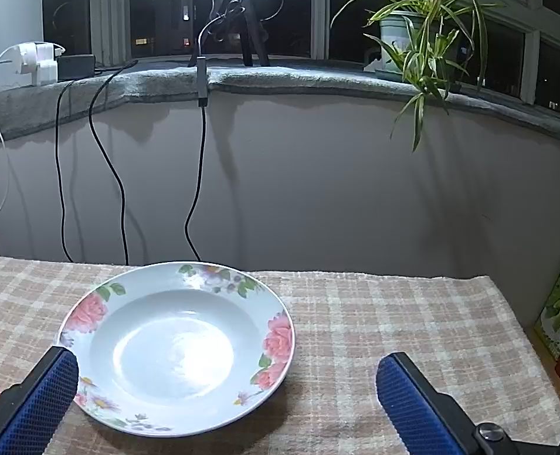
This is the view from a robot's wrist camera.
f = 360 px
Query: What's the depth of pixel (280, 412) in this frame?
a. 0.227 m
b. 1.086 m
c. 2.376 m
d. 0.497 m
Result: a
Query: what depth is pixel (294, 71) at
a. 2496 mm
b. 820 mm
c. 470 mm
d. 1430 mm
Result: c
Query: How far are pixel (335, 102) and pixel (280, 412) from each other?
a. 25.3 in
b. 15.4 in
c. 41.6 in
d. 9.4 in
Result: b
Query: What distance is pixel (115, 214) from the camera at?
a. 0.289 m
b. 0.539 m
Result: b
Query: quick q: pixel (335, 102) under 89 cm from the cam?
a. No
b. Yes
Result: b
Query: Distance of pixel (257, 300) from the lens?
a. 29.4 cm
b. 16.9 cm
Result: a
